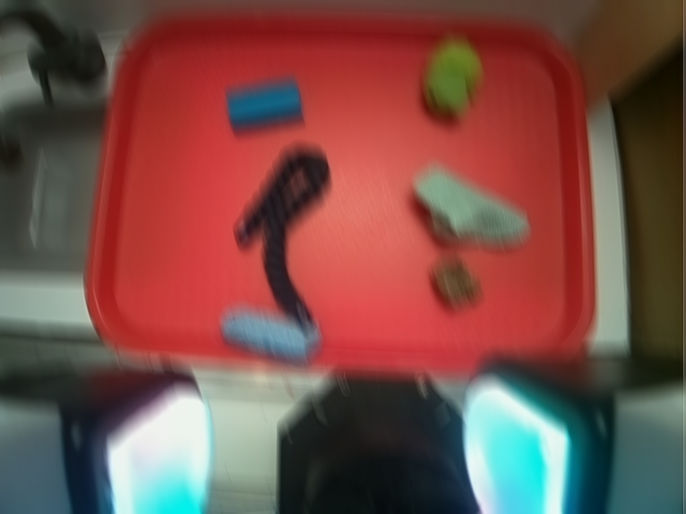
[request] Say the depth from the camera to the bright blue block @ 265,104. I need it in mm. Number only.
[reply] 289
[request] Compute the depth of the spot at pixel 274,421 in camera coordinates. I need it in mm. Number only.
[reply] 280
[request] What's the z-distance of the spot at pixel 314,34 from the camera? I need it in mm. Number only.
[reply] 299
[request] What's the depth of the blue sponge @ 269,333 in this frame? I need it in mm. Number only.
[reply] 264
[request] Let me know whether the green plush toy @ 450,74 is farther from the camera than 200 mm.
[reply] yes
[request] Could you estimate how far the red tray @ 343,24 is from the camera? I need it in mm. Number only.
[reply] 291
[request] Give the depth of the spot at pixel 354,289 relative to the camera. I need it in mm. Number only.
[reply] 284
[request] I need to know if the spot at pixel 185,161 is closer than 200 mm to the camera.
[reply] no
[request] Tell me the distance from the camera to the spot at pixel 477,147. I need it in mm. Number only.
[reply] 294
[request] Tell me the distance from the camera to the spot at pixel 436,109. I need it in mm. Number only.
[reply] 287
